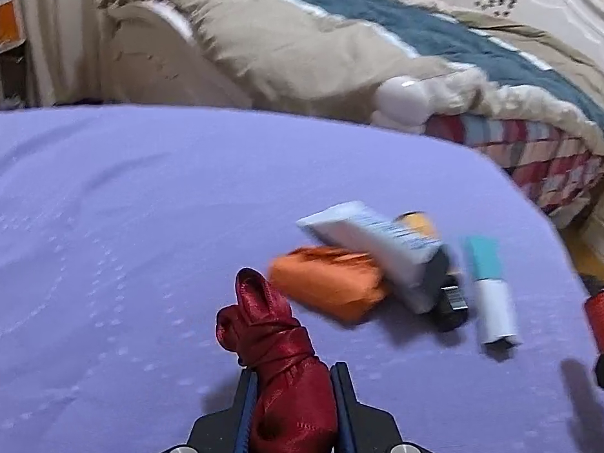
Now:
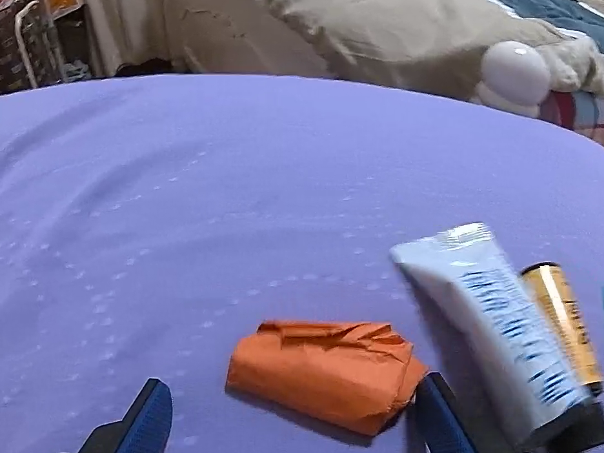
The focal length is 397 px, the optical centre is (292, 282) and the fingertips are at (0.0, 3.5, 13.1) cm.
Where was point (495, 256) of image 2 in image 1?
[373, 212]
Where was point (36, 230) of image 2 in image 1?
[46, 207]
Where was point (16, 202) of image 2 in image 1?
[23, 189]
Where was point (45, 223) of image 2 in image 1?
[54, 202]
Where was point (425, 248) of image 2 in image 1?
[323, 215]
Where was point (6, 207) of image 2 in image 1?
[15, 192]
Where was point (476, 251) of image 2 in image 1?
[359, 210]
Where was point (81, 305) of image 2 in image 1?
[93, 251]
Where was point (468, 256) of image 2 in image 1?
[352, 212]
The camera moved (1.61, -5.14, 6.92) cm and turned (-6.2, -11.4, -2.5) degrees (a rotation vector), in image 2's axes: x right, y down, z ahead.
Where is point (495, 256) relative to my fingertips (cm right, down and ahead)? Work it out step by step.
In image 1: (373, 212)
Lens distortion: noticeable, but triangulation still works here
Corrected for the turn = (373, 212) rotated by (6.2, 11.4, 2.5) degrees = (468, 166)
Parallax in y = 166 - 256 = -90 px
Pixels from centre = 166 - 282 = -116 px
Depth = (focal length * move down - pixels from centre * move ahead) / parallax = (397 * (-5.14) - (-116) * 6.92) / (-90) = (-2040.58 - (-802.72)) / (-90) = -1237.86 / (-90) = 13.8 cm
Right of the camera: about 7.8 cm
Down from the camera: about -1.0 cm
From the fingertips = (right, down, depth) - fingertips = (7.8, -1.0, 13.8) - (0.0, 3.5, 13.1) = (7.8, -4.5, 0.7) cm
Would closing now pinch that exact spot? no
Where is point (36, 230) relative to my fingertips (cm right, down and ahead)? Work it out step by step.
In image 1: (46, 207)
Lens distortion: noticeable, but triangulation still works here
Corrected for the turn = (46, 207) rotated by (6.2, 11.4, 2.5) degrees = (144, 162)
Parallax in x = 144 - 36 = 108 px
Pixels from centre = 144 - 292 = -148 px
Depth = (focal length * move right - pixels from centre * move ahead) / parallax = (397 * 1.61 - (-148) * 6.92) / 108 = (639.17 - (-1024.16)) / 108 = 1663.33 / 108 = 15.4 cm
Right of the camera: about -11.8 cm
Down from the camera: about -2.4 cm
From the fingertips = (right, down, depth) - fingertips = (-11.8, -2.4, 15.4) - (0.0, 3.5, 13.1) = (-11.8, -5.9, 2.3) cm
Would closing now pinch that exact spot? no
